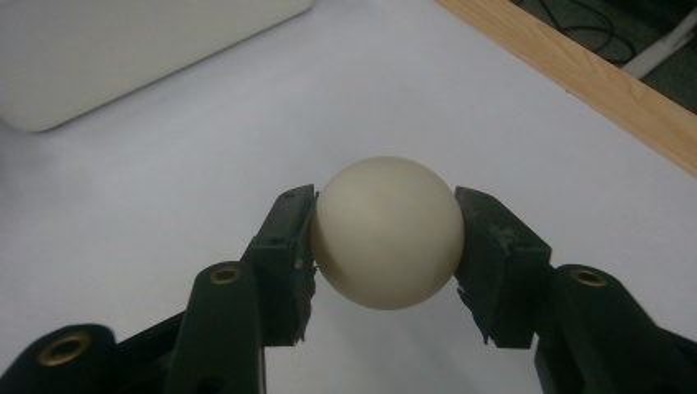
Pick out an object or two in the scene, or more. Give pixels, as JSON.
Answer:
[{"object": "cream ball", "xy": [387, 232]}]

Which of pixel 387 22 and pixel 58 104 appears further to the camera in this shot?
pixel 387 22

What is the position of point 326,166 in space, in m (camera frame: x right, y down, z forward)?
(-0.016, -0.022, 0.261)

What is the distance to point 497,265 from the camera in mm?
74

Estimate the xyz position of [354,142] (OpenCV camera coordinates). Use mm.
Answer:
(5, -42, 273)

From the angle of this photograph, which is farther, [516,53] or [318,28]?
[516,53]

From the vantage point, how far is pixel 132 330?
0.20 meters

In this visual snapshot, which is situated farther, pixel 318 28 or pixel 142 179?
pixel 318 28

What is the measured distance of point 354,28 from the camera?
33.6 cm

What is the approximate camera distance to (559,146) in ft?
0.92

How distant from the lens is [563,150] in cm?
28.0

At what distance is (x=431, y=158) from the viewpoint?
10.63 inches

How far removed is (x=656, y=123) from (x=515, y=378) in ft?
0.92

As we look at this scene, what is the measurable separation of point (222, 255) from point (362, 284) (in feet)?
0.54

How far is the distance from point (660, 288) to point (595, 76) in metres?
0.22

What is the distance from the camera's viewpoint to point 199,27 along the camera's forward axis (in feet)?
0.90

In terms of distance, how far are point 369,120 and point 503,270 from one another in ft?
0.74

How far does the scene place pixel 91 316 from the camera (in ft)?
0.67
